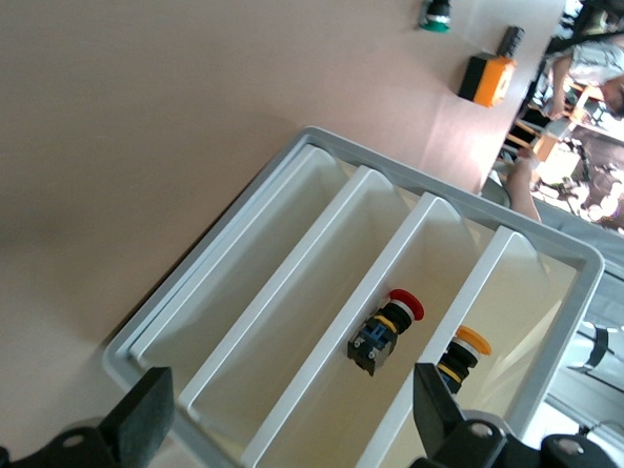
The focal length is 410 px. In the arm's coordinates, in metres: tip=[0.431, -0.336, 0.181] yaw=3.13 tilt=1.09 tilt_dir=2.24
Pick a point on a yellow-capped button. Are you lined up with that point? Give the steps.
Yellow-capped button: at (460, 355)
Going straight down, the gripper lands at: (62, 180)
Offset right in the image ≈ 0.139 m
Offset up in the image ≈ -0.168 m
Image right, in the arm's axes = (cos(yaw), sin(yaw)) = (cos(3.13), sin(3.13)) = (-1.000, 0.012)
Image up, in the arm's axes = (-sin(yaw), cos(yaw)) = (-0.012, -1.000)
Move = offset right · image right + offset up · image up = 0.139 · (-1.000, 0.012) + (-0.168) · (-0.012, -1.000) = (-0.137, 0.170) m
New position = tip + move = (0.431, -0.336) + (-0.137, 0.170) = (0.294, -0.166) m
Length of the move = √((-0.137)² + 0.170²) = 0.218 m
Lined up (within 0.02 m)? 0.218 ≥ 0.02, so no
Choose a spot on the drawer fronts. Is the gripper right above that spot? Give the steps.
Drawer fronts: at (298, 279)
Going straight down, the gripper lands at: (62, 180)
Offset right in the image ≈ 0.093 m
Offset up in the image ≈ -0.127 m
Image right, in the arm's axes = (cos(yaw), sin(yaw)) = (cos(3.13), sin(3.13)) = (-1.000, 0.012)
Image up, in the arm's axes = (-sin(yaw), cos(yaw)) = (-0.012, -1.000)
Move = offset right · image right + offset up · image up = 0.093 · (-1.000, 0.012) + (-0.127) · (-0.012, -1.000) = (-0.091, 0.128) m
New position = tip + move = (0.431, -0.336) + (-0.091, 0.128) = (0.340, -0.208) m
Length of the move = √((-0.091)² + 0.128²) = 0.157 m
Lined up (within 0.02 m)? 0.157 ≥ 0.02, so no
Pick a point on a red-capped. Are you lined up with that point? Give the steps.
Red-capped: at (385, 325)
Going straight down, the gripper lands at: (62, 180)
Offset right in the image ≈ 0.122 m
Offset up in the image ≈ -0.166 m
Image right, in the arm's axes = (cos(yaw), sin(yaw)) = (cos(3.13), sin(3.13)) = (-1.000, 0.012)
Image up, in the arm's axes = (-sin(yaw), cos(yaw)) = (-0.012, -1.000)
Move = offset right · image right + offset up · image up = 0.122 · (-1.000, 0.012) + (-0.166) · (-0.012, -1.000) = (-0.120, 0.167) m
New position = tip + move = (0.431, -0.336) + (-0.120, 0.167) = (0.311, -0.169) m
Length of the move = √((-0.120)² + 0.167²) = 0.206 m
Lined up (within 0.02 m)? 0.206 ≥ 0.02, so no
